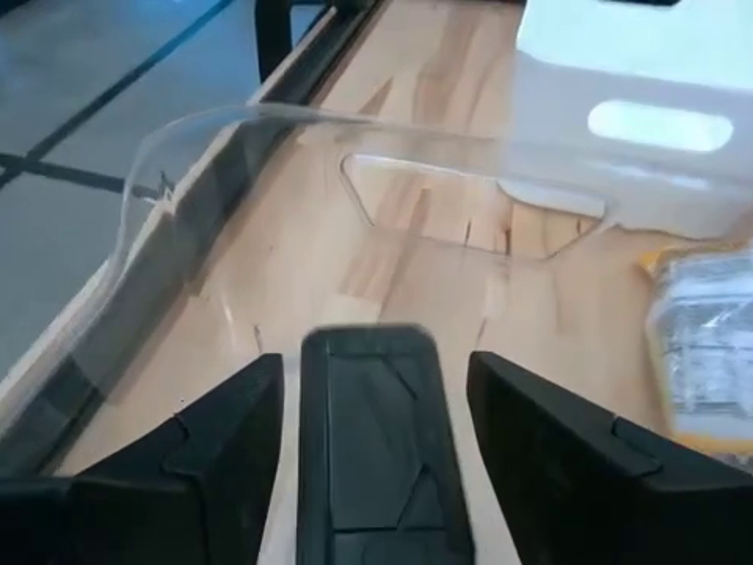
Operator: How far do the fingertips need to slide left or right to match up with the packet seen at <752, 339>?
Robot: Right by 13.0 cm.
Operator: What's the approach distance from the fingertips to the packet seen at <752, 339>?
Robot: 5.8 cm.
